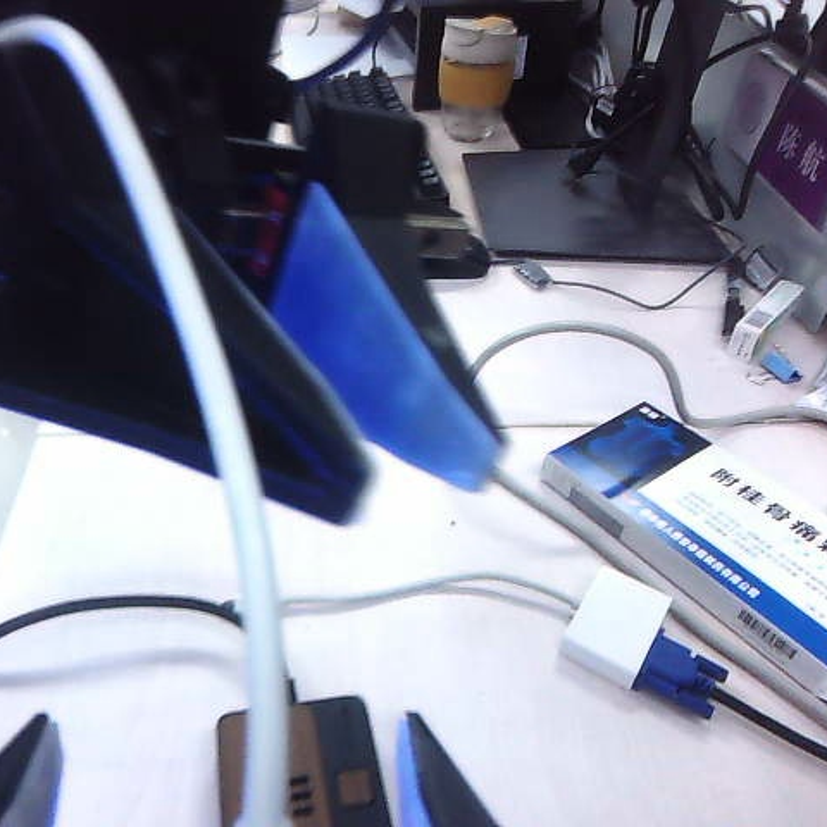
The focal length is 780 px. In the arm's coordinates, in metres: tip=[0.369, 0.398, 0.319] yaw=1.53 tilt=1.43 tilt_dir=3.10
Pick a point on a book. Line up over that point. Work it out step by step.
Book: at (724, 533)
Going straight down, the gripper lands: below the picture
Gap right in the picture: about 0.255 m
Gap up in the picture: about 0.264 m
Picture right, in the arm's axes = (cos(yaw), sin(yaw)) = (cos(1.53), sin(1.53)) = (0.041, 0.999)
Picture up, in the arm's axes = (-sin(yaw), cos(yaw)) = (-0.999, 0.041)
Move = gap right * picture right + gap up * picture up = 0.255 * (0.041, 0.999) + 0.264 * (-0.999, 0.041) = (-0.253, 0.266) m
Goal = tip + move = (0.369, 0.398) + (-0.253, 0.266) = (0.116, 0.664) m
Distance to move = sqrt((-0.253)^2 + 0.266^2) = 0.367 m
Already lined up (within 0.02 m)? 0.367 >= 0.02, so no
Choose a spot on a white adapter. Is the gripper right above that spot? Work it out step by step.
White adapter: at (621, 629)
Going straight down, the gripper lands: below the picture
Gap right in the picture: about 0.181 m
Gap up in the picture: about 0.203 m
Picture right, in the arm's axes = (cos(yaw), sin(yaw)) = (cos(1.53), sin(1.53)) = (0.041, 0.999)
Picture up, in the arm's axes = (-sin(yaw), cos(yaw)) = (-0.999, 0.041)
Move = gap right * picture right + gap up * picture up = 0.181 * (0.041, 0.999) + 0.203 * (-0.999, 0.041) = (-0.195, 0.189) m
Goal = tip + move = (0.369, 0.398) + (-0.195, 0.189) = (0.174, 0.587) m
Distance to move = sqrt((-0.195)^2 + 0.189^2) = 0.272 m
Lined up (within 0.02 m)? 0.272 >= 0.02, so no
